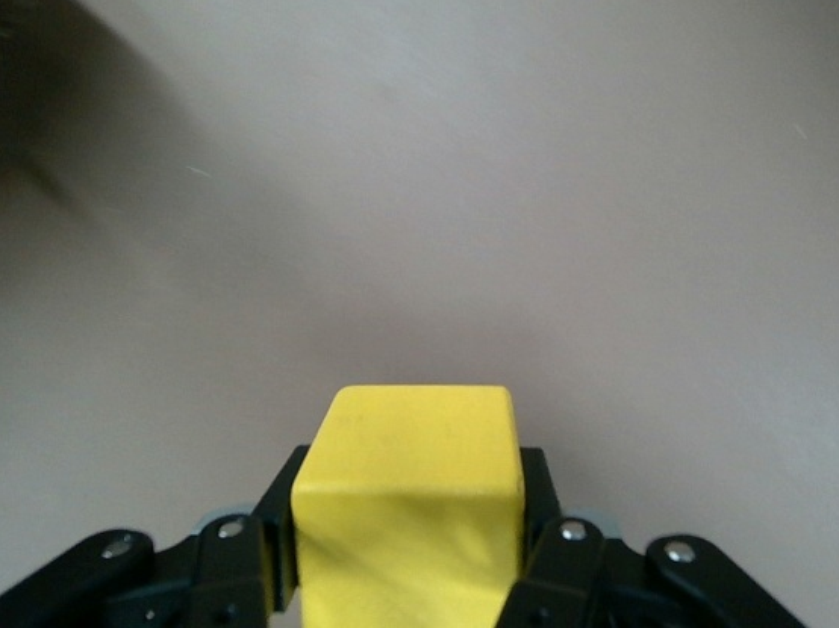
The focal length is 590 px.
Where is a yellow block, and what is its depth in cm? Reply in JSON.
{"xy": [408, 491], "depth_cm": 13.0}
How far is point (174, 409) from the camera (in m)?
0.346
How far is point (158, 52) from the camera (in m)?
0.329
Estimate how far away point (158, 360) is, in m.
0.344
